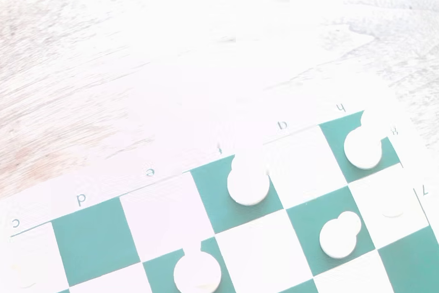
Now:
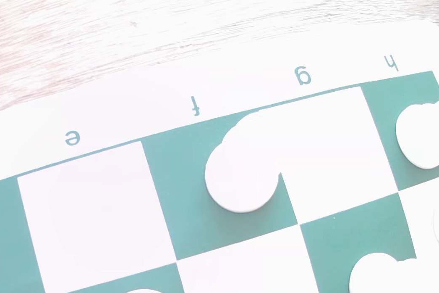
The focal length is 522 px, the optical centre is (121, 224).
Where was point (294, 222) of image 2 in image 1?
[282, 207]
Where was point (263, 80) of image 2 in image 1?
[258, 130]
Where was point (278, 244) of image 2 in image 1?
[273, 221]
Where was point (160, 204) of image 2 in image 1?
[203, 204]
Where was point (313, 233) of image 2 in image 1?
[294, 213]
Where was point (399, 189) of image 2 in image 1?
[348, 183]
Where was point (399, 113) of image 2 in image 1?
[345, 138]
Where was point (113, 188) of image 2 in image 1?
[176, 198]
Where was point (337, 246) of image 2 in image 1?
[310, 219]
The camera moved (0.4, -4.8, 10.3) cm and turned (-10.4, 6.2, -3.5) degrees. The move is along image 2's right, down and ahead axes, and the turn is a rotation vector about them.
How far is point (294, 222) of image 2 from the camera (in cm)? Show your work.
In image 1: (282, 207)
Lens distortion: too large to triangulate
Depth ≈ 14.2 cm
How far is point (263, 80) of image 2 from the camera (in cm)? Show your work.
In image 1: (258, 130)
Lens distortion: too large to triangulate
Depth ≈ 15.0 cm
